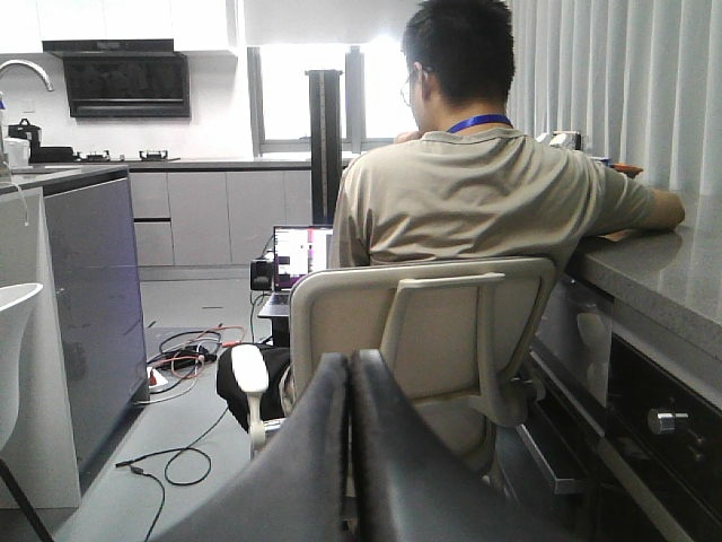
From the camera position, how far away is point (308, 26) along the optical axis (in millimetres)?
4152

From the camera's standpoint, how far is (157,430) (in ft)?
6.46

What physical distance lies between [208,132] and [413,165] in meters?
3.54

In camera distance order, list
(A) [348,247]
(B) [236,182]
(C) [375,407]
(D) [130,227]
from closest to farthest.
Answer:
(C) [375,407], (A) [348,247], (D) [130,227], (B) [236,182]

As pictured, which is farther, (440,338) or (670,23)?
(670,23)

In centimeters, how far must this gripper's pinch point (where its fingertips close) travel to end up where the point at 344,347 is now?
74.4

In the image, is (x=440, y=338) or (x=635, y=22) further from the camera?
(x=635, y=22)

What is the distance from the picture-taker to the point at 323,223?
6.846 feet

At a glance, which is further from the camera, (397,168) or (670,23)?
(670,23)

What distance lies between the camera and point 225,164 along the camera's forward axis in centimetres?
378.2

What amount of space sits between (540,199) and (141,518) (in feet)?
4.43

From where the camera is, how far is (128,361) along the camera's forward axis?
2004 mm

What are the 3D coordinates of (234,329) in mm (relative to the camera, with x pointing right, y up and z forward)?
(-610, -456, 2983)

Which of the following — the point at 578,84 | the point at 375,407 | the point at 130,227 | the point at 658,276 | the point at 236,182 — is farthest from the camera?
the point at 236,182

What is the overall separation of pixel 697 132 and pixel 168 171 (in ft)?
10.05

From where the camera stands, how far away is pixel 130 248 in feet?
6.60

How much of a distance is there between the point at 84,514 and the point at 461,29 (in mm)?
1562

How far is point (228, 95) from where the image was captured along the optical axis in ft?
13.36

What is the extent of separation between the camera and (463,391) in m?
0.93

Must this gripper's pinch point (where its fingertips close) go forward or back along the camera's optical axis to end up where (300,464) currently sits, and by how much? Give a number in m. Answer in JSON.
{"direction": "back", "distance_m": 0.045}

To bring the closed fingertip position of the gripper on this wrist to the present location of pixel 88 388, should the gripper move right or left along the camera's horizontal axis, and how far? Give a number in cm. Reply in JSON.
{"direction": "left", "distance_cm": 77.2}

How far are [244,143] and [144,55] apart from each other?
0.88m

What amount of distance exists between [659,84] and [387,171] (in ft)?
4.61

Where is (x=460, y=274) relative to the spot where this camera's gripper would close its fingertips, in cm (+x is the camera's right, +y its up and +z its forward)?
(15.9, -1.4, 66.9)

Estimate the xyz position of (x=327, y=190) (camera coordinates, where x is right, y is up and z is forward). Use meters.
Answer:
(-0.076, 0.197, 2.051)

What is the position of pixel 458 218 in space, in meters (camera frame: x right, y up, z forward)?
(0.163, 0.037, 0.828)

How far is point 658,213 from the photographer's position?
1.05 meters
